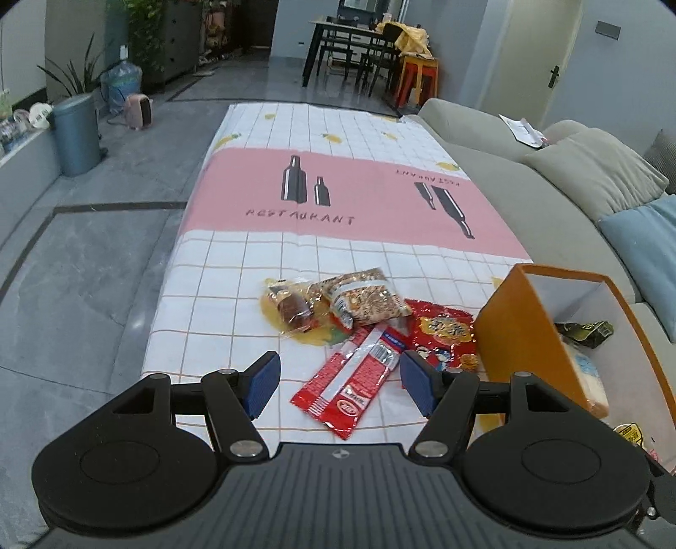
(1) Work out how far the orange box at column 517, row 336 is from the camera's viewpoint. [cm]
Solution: 27.8 centimetres
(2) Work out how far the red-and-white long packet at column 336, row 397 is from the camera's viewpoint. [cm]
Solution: 27.0 centimetres
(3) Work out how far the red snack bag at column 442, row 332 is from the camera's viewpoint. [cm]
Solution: 32.3 centimetres
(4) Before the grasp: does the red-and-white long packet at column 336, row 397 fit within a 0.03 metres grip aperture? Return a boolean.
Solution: False
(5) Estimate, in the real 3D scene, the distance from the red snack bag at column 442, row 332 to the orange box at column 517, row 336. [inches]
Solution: 3.2 inches
